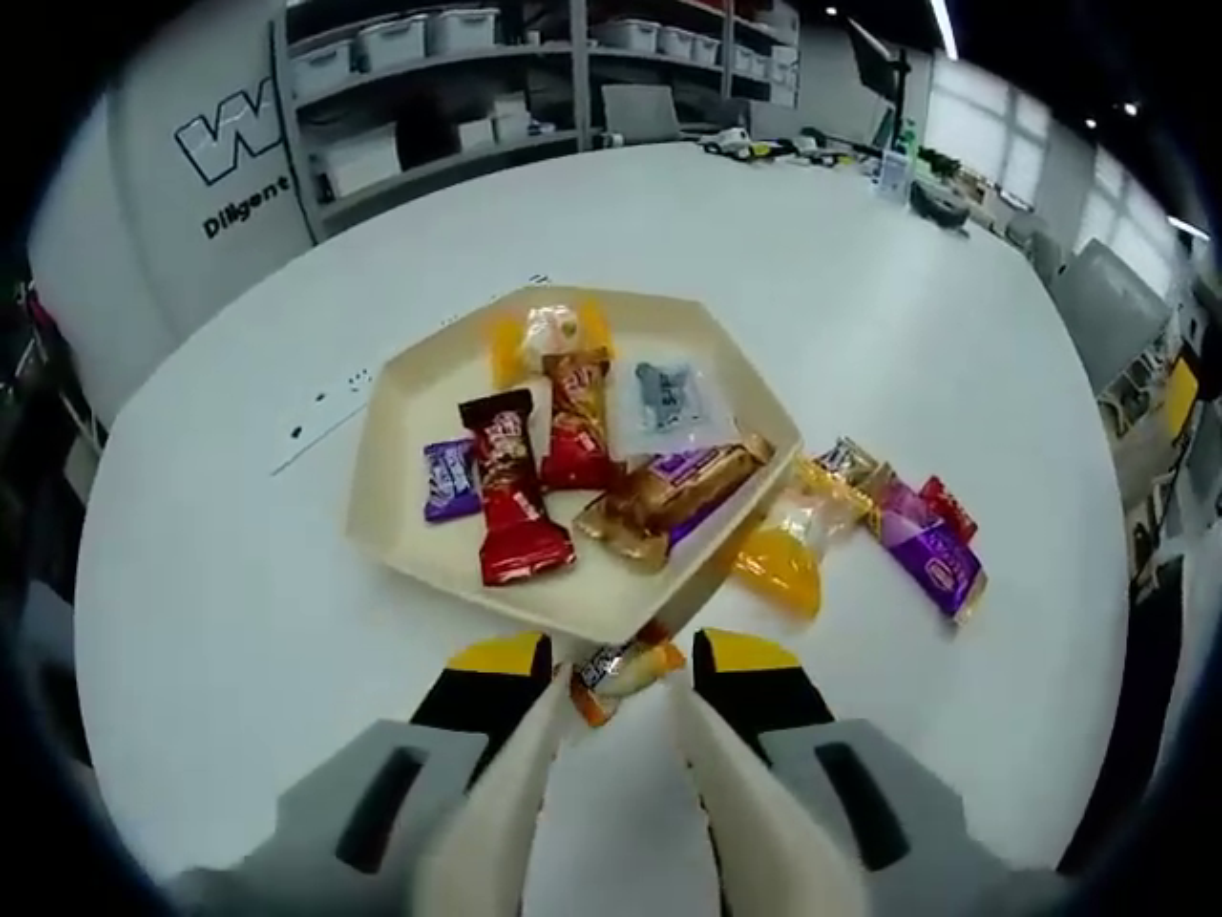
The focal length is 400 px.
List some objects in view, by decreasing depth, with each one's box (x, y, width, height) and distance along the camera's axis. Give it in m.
metal shelf: [321, 130, 258, 92]; 1.123 m
yellow snack packet: [489, 300, 126, 90]; 0.222 m
beige hexagonal tray: [348, 287, 452, 357]; 0.213 m
red snack packet: [540, 348, 81, 141]; 0.172 m
small purple candy packet: [424, 439, 57, 83]; 0.168 m
red snack packet: [918, 476, 60, 70]; 0.165 m
gold candy bar: [607, 436, 166, 95]; 0.159 m
red snack packet: [460, 390, 115, 196]; 0.151 m
yellow snack packet: [733, 457, 138, 162]; 0.144 m
small purple candy packet: [878, 480, 109, 145]; 0.142 m
orange candy wrapper: [569, 621, 116, 107]; 0.125 m

